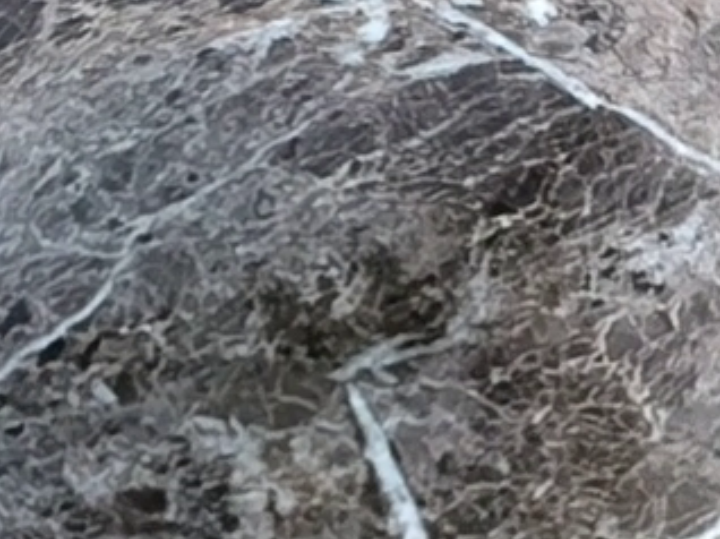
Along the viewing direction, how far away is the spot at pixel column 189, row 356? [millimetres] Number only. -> 123
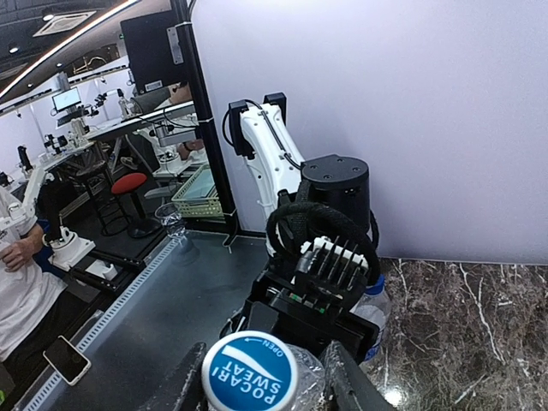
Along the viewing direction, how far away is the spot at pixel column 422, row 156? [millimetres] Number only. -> 571
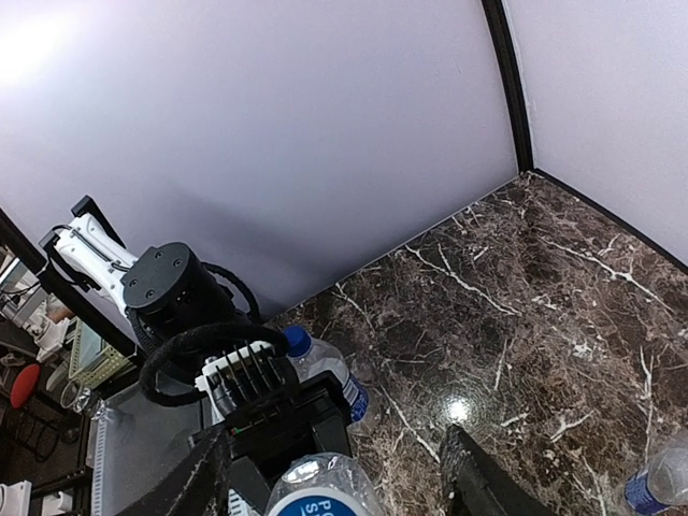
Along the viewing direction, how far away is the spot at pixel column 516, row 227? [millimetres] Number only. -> 650
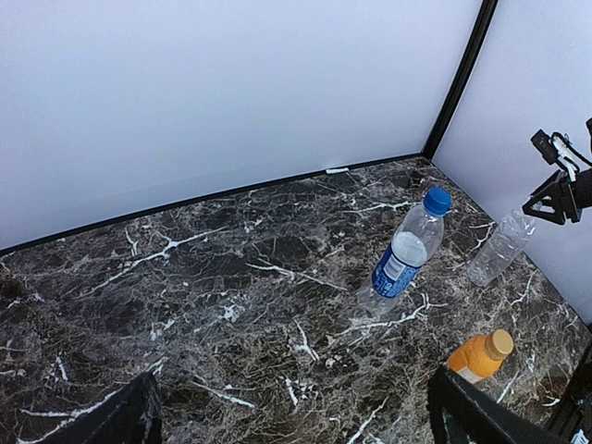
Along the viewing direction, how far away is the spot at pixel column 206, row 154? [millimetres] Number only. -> 575
